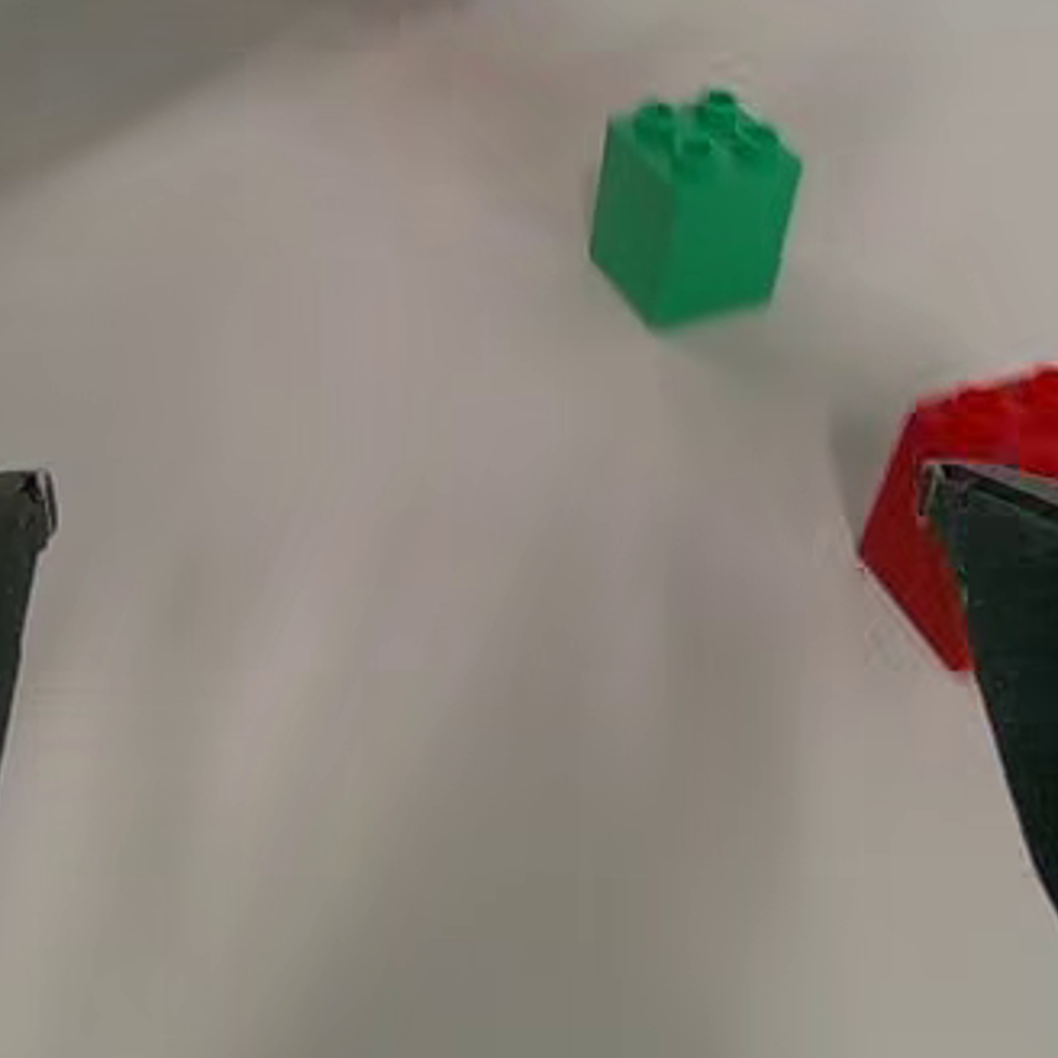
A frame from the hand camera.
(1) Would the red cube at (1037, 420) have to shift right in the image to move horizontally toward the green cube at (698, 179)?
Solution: no
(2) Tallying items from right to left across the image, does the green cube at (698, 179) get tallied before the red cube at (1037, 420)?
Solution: no
